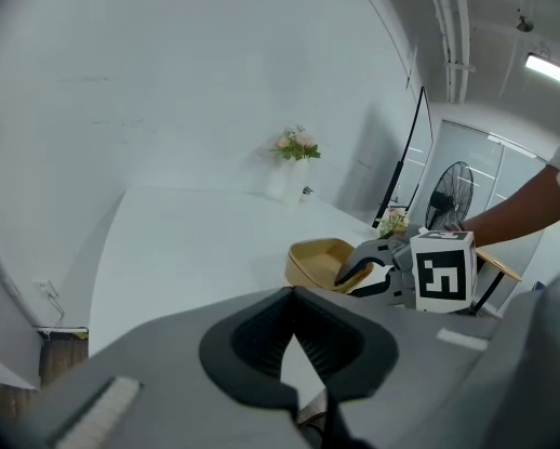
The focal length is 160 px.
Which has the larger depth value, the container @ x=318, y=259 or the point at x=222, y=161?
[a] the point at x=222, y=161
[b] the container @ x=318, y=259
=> a
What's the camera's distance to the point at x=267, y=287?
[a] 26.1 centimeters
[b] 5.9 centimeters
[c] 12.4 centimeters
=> a
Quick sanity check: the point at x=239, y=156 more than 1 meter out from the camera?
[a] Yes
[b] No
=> b
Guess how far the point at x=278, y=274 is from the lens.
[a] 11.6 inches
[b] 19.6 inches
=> a
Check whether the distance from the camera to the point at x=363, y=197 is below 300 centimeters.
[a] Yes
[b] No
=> a
